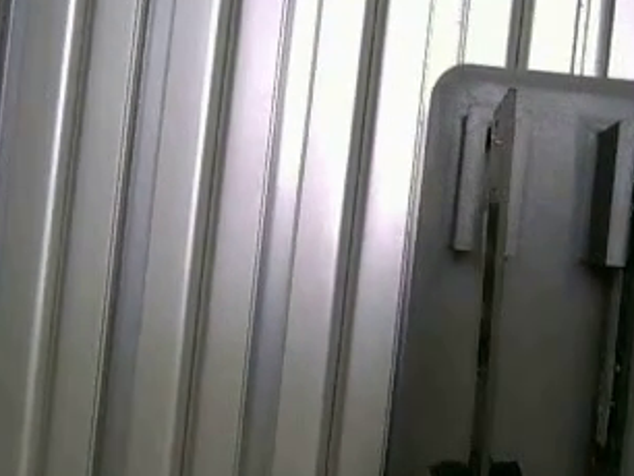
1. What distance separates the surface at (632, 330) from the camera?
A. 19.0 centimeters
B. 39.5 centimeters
A
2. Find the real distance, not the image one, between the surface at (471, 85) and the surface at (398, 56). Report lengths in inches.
0.9 inches
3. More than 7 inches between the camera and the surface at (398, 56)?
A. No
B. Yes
B
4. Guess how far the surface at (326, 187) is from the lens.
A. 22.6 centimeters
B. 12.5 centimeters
A
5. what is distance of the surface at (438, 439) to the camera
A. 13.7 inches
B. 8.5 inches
B
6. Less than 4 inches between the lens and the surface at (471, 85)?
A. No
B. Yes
A
